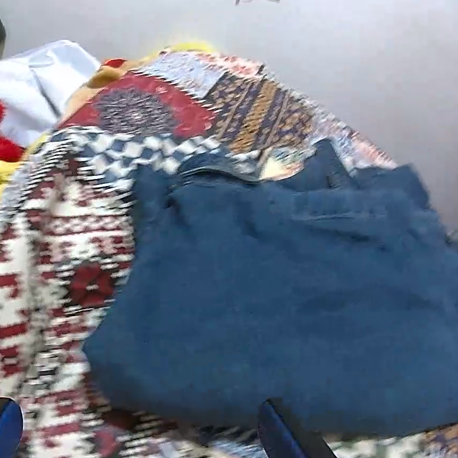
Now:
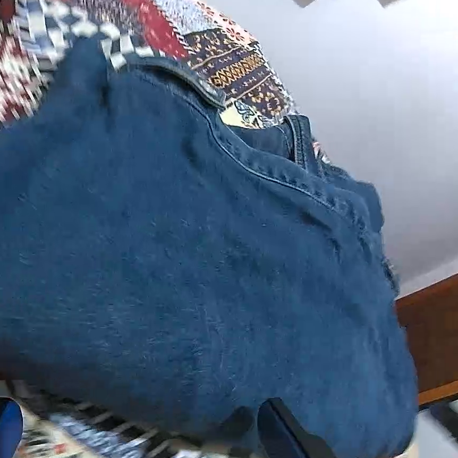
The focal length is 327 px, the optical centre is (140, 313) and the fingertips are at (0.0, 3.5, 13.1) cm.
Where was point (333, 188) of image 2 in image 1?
[372, 195]
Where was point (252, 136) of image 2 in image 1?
[294, 182]
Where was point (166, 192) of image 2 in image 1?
[245, 271]
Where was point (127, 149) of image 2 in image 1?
[208, 249]
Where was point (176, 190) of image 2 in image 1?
[252, 267]
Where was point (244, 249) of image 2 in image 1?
[313, 291]
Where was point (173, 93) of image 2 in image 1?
[223, 187]
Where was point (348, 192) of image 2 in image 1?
[386, 192]
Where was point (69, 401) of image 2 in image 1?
[222, 429]
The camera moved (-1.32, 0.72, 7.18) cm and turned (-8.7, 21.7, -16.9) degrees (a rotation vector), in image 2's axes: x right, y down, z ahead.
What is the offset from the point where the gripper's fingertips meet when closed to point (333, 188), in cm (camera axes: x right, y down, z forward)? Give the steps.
Match in image 1: (372, 195)
Lens distortion: too large to triangulate
Depth ≈ 23.5 cm
Right of the camera ≈ 16.9 cm
Down from the camera ≈ -11.0 cm
From the fingertips = (right, down, depth) − fingertips = (16.9, -11.0, 23.5) − (0.0, 3.5, 13.1) = (16.9, -14.5, 10.4) cm
Is that point where the fingertips would close? no
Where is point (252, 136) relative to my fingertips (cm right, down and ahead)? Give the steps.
Match in image 1: (294, 182)
Lens distortion: too large to triangulate
Depth ≈ 22.7 cm
Right of the camera ≈ 9.1 cm
Down from the camera ≈ -14.5 cm
From the fingertips = (right, down, depth) − fingertips = (9.1, -14.5, 22.7) − (0.0, 3.5, 13.1) = (9.1, -18.0, 9.6) cm
Is that point where the fingertips would close? no
